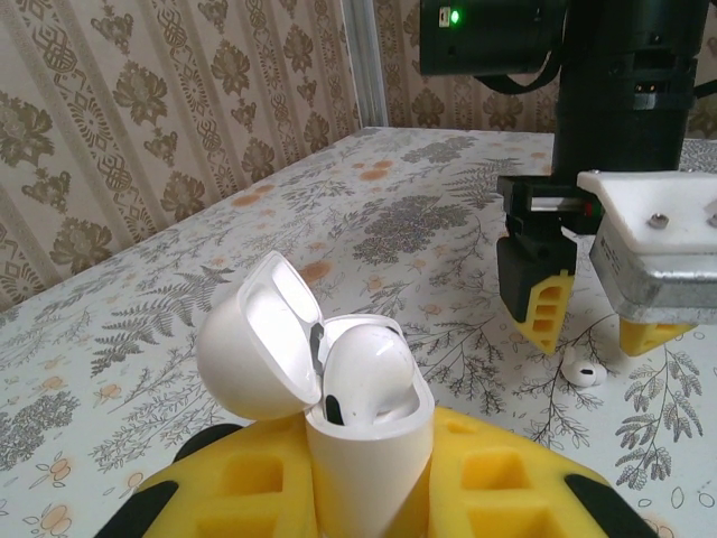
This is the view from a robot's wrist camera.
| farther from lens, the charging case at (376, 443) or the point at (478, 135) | the point at (478, 135) |
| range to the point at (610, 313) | 30.5 centimeters |
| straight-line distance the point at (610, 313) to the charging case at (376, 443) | 29.7 centimeters |
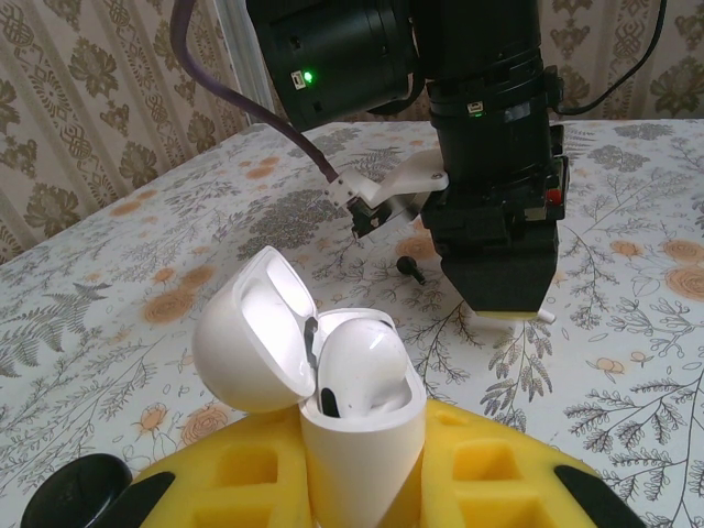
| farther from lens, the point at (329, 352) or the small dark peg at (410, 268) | the small dark peg at (410, 268) |
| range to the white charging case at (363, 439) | 6.2 centimeters |
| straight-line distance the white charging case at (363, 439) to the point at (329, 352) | 1.6 centimeters |
